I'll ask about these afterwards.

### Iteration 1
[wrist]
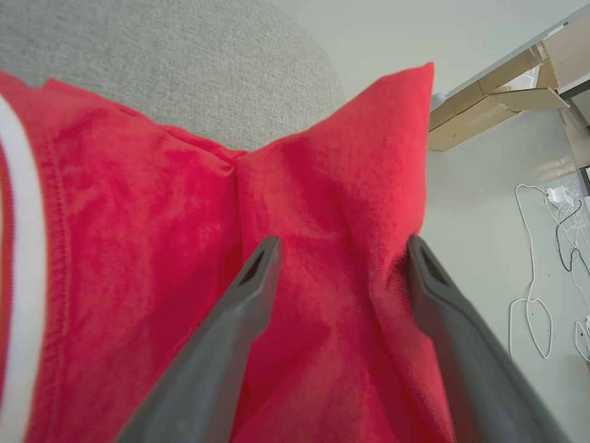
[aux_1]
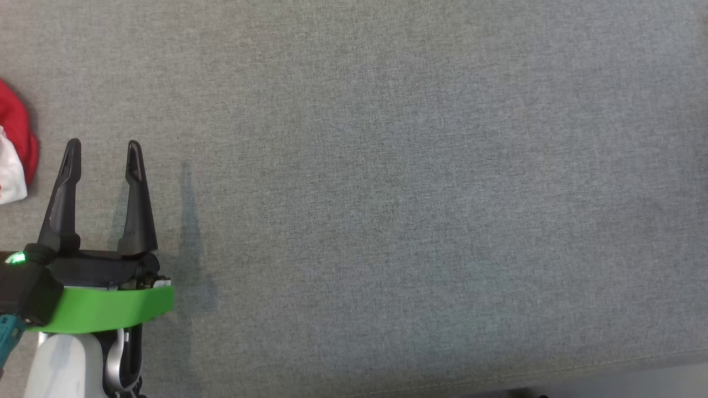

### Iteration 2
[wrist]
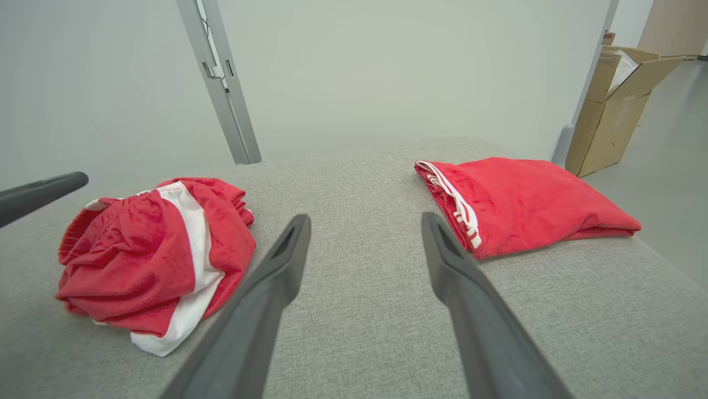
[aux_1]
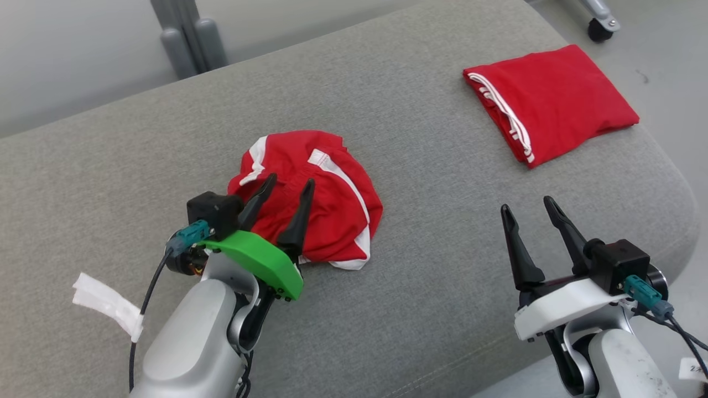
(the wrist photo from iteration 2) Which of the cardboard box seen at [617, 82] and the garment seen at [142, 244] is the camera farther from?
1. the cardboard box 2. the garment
1.


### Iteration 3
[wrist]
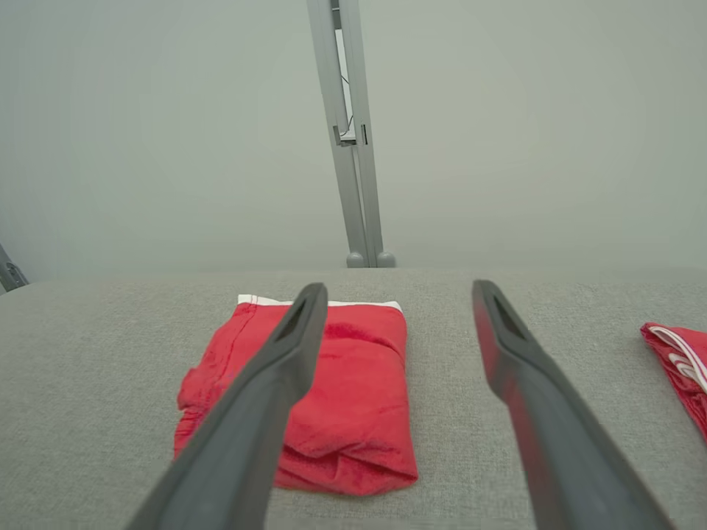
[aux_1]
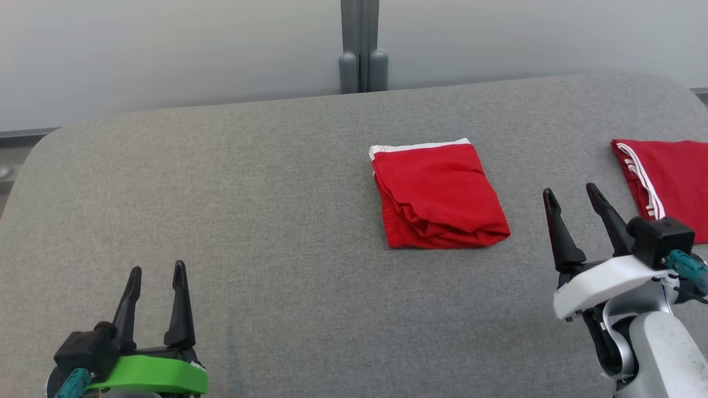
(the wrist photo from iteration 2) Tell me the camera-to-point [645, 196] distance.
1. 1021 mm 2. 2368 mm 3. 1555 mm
1.

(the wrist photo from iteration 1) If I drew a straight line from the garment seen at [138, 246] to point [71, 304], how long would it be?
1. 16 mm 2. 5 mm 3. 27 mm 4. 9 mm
3.

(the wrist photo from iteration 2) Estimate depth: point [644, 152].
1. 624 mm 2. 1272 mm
2.

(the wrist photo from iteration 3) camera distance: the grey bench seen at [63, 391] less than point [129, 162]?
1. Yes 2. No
1.

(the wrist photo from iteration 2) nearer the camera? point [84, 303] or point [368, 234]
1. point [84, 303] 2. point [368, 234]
1.

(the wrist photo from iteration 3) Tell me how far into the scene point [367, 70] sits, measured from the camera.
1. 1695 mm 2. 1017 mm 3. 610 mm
3.

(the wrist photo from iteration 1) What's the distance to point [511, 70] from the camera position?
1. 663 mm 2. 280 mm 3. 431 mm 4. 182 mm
1.

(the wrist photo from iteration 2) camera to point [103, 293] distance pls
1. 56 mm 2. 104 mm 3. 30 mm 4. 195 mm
4.

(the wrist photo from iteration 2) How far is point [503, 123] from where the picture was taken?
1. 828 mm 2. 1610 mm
1.

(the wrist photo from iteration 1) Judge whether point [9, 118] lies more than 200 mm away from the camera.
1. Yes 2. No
2.

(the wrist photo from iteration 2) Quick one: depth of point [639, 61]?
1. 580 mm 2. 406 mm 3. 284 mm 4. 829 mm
4.

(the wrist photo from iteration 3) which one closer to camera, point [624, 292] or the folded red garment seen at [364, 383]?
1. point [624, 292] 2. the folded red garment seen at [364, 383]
2.

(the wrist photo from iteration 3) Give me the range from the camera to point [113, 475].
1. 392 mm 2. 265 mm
2.

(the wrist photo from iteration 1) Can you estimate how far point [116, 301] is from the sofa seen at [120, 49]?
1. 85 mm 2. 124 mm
2.

